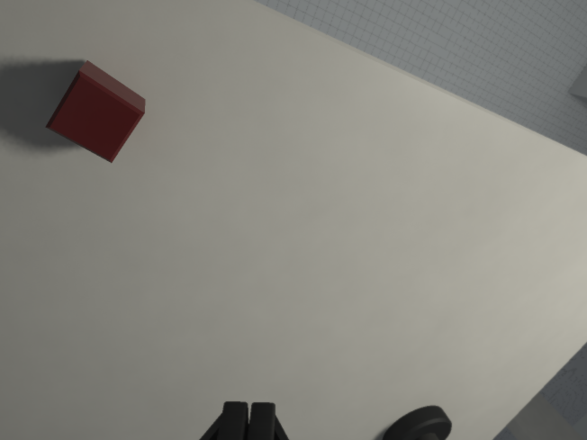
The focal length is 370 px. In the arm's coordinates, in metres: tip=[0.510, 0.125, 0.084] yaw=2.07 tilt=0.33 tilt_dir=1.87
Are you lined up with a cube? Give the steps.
Cube: pixel (97, 112)
Spot straight below the gripper: (201, 208)
Error right in the image ≈ -0.039 m
Error up in the image ≈ 0.067 m
Image right, in the arm's axes = (cos(yaw), sin(yaw)) = (cos(2.07), sin(2.07)) = (-0.479, 0.878)
Image up, in the arm's axes = (-sin(yaw), cos(yaw)) = (-0.878, -0.479)
Move = error right × image right + error up × image up = -0.039 × (-0.479, 0.878) + 0.067 × (-0.878, -0.479) = (-0.040, -0.066) m
Goal = tip + move = (0.510, 0.125) + (-0.040, -0.066) = (0.470, 0.059) m
Distance to move = √((-0.040)² + (-0.066)²) = 0.077 m
Lined up (within 0.02 m)? 0.077 ≥ 0.02, so no
